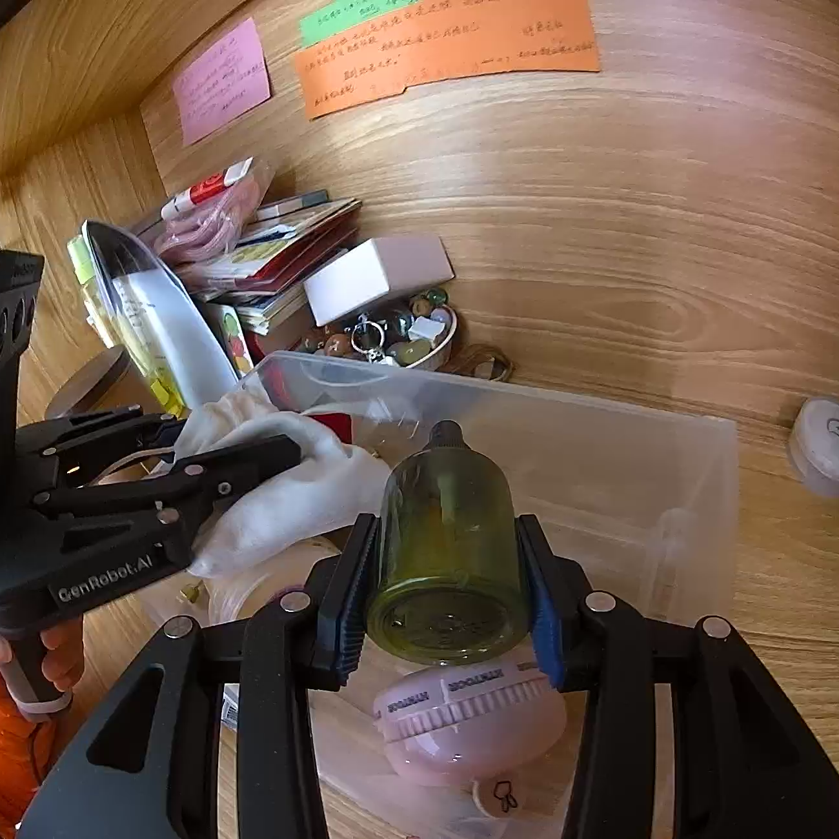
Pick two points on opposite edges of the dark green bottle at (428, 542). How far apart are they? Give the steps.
Real span ≈ 3.4 cm
Edge pixels: (381, 542), (515, 542)
Span in pixels = 515 - 381 = 134 px
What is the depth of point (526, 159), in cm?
19.0
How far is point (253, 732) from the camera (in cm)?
4.2
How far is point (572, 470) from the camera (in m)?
0.183
